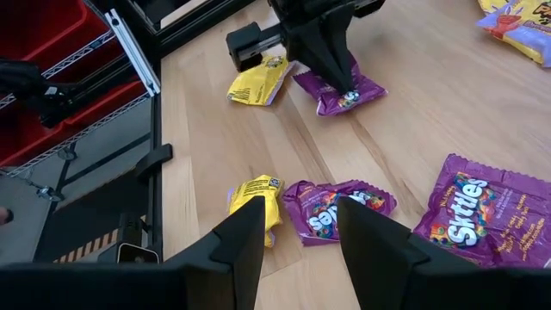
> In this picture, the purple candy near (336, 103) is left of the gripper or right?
right
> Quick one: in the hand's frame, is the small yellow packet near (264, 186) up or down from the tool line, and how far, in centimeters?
down 5.4
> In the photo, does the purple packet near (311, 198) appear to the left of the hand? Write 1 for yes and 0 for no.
0
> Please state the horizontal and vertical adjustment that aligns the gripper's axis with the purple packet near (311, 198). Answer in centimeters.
right 1.8 and down 5.6
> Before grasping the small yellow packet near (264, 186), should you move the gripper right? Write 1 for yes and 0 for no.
0
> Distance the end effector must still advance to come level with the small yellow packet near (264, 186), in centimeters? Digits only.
12.2
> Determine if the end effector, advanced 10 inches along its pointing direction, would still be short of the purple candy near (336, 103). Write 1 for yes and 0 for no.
0
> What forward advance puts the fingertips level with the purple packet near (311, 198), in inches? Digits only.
4.2
